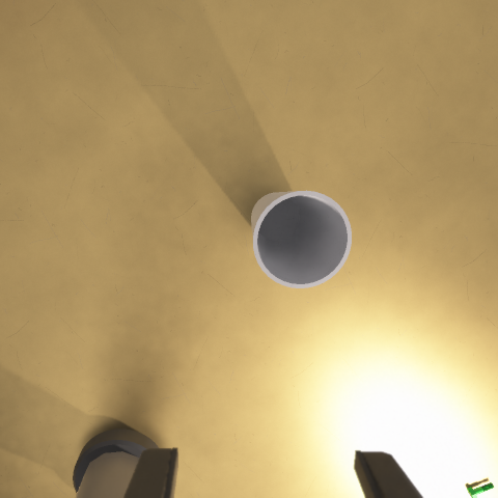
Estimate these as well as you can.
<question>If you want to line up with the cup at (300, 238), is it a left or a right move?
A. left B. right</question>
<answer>B.</answer>
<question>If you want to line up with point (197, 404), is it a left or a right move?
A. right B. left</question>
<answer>B.</answer>
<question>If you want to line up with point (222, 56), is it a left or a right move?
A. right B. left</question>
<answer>B.</answer>
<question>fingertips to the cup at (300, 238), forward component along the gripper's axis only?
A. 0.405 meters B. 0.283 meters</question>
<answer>B.</answer>
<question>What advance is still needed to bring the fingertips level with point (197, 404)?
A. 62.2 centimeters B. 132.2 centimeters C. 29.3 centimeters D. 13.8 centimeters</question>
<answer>C.</answer>
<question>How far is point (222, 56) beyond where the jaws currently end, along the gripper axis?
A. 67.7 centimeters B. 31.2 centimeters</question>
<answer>B.</answer>
